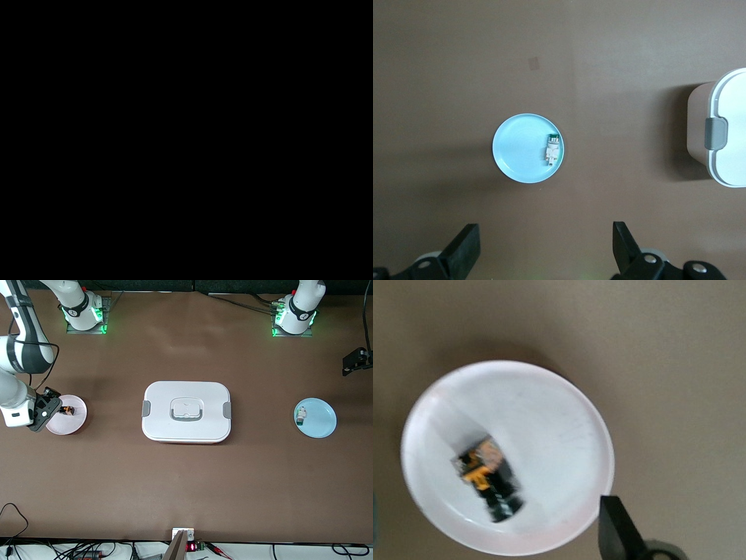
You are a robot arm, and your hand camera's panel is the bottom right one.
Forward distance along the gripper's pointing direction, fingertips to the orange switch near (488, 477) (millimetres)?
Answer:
147 mm
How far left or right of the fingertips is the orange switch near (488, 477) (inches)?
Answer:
left: 0.4 in
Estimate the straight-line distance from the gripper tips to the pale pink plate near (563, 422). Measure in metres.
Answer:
0.181 m
